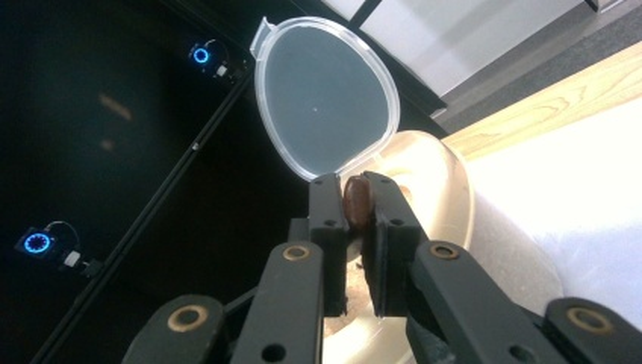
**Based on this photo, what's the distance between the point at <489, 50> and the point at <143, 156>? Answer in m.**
About 1.744 m

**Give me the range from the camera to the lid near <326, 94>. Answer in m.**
About 0.265 m

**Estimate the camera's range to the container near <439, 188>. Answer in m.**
About 0.183 m

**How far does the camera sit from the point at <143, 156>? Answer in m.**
About 1.196 m

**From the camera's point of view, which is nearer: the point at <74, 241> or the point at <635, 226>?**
The point at <635, 226>

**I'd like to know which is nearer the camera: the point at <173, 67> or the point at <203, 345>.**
The point at <203, 345>

